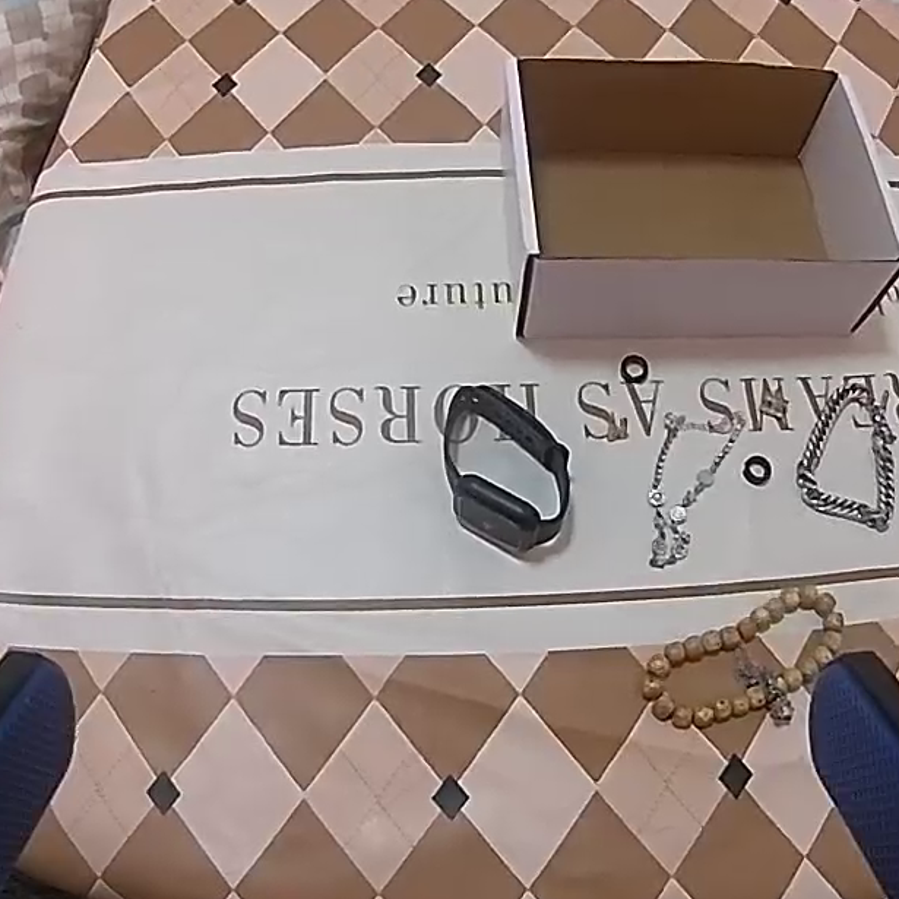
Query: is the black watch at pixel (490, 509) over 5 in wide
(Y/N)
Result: N
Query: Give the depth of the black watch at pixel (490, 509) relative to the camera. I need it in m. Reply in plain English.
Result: From where the picture was taken, the black watch at pixel (490, 509) is about 0.366 m away.
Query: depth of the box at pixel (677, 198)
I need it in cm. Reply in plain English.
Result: The estimated depth of the box at pixel (677, 198) from the camera is 46.3 cm.
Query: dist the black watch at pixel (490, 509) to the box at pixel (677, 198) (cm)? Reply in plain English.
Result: The real-world distance between the black watch at pixel (490, 509) and the box at pixel (677, 198) is approximately 21.1 cm.
